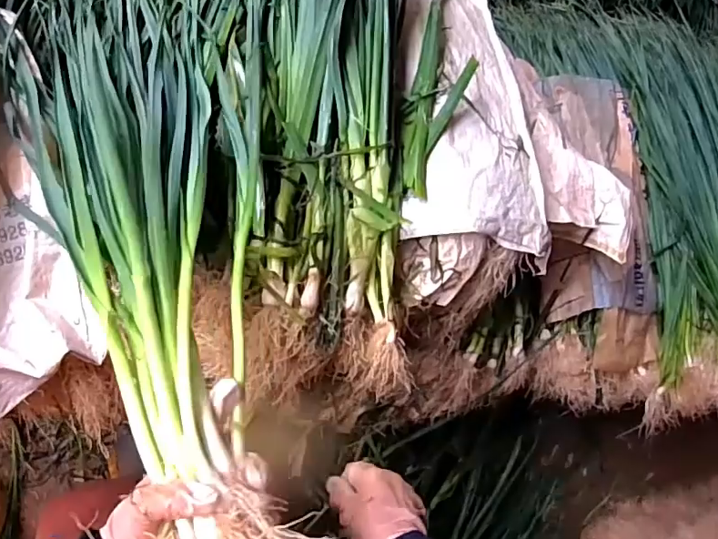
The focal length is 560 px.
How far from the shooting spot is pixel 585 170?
0.802m

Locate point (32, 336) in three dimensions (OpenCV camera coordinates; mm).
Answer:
(-331, 65, 496)

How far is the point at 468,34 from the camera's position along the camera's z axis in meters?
0.770

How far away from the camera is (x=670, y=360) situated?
942 millimetres

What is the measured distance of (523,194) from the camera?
680 millimetres

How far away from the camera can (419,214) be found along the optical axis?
0.611 meters

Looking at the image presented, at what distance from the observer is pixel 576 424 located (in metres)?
1.516

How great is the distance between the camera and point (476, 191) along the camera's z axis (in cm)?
62.7

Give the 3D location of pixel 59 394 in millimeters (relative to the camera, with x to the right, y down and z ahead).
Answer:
(-340, 139, 558)

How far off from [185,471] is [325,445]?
2.677 feet

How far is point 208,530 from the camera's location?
31.3 centimetres

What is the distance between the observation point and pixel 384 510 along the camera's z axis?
0.449m

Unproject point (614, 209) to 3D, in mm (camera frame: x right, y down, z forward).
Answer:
(392, -96, 791)
